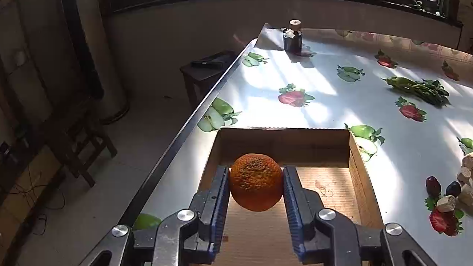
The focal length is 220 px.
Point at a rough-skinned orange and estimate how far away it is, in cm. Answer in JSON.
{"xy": [256, 181], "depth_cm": 10.9}
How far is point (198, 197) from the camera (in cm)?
9.2
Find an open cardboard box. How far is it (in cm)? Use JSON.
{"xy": [283, 144], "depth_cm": 34.4}
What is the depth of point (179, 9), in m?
1.358
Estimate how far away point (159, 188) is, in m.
0.263
